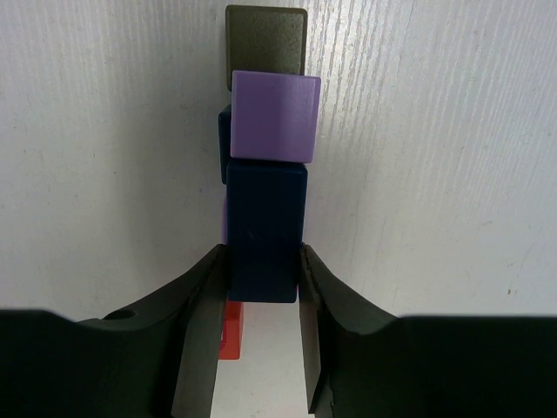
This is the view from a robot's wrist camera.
Operator: Is the dark blue block located at (x=265, y=192) aligned with the gripper's pointing axis to within 1.4 centimetres? Write 1 for yes and 0 for no.
Robot: 0
Operator: To be placed on the green block located at (x=265, y=37), does the dark blue block located at (x=265, y=192) have to go down or up in the frame?
Robot: up
Operator: As seen in the frame, should the dark blue block located at (x=265, y=192) be carried up or down to reach the purple block located at (x=275, y=106)?
Robot: up
Operator: In the direction the gripper is pointing, would moving 7.8 centimetres take the fingertips beyond the green block located at (x=265, y=37)? Write 1 for yes and 0 for no.
Robot: 1
